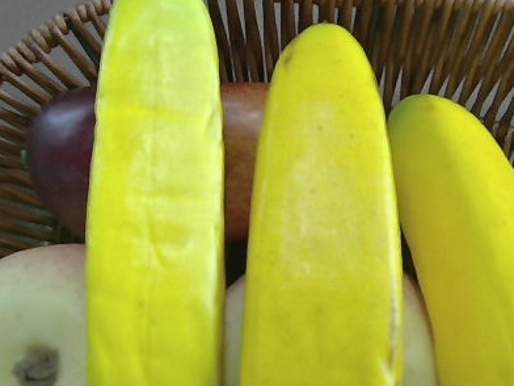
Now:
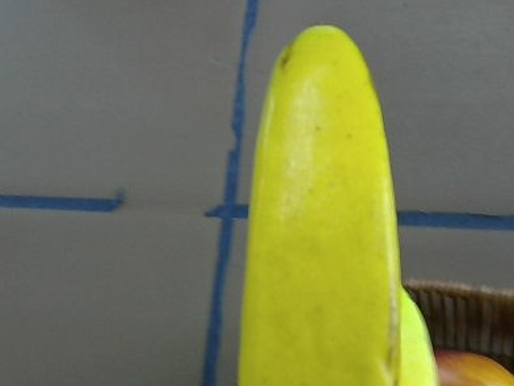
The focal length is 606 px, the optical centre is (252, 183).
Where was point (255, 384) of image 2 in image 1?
moved
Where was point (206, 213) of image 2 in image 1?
out of view
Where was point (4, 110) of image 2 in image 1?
out of view
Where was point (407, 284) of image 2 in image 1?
out of view
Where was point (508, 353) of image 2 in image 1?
hidden
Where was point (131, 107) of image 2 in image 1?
out of view
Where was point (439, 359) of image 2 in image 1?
[230, 86]
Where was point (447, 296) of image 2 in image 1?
out of view
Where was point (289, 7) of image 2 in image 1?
out of view
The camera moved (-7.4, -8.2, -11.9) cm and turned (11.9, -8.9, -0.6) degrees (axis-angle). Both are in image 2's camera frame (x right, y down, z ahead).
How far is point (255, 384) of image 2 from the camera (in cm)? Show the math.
Same point in image 1: it moved, so can't triangulate
Estimated depth ≈ 12.7 cm
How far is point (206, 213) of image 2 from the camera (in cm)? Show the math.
Same point in image 1: out of view, so can't triangulate
Estimated depth ≈ 43.6 cm
